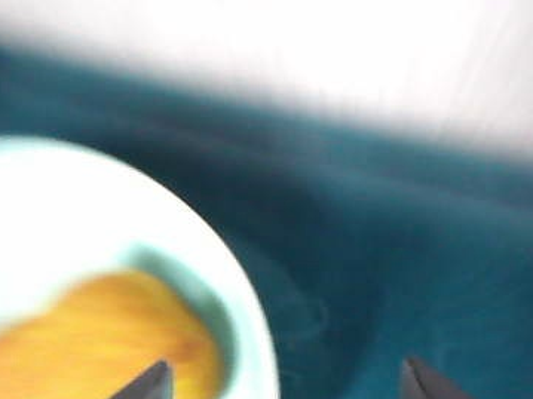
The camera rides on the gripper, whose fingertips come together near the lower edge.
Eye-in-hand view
<question>Would moving the gripper 0.8 in in its pointing direction leave it still before the orange fruit? True or false?</question>
<answer>True.</answer>
<question>How far apart sideways are the gripper tips and the orange fruit, and in what direction? (in inches)</question>
<answer>Left by 2.0 in.</answer>
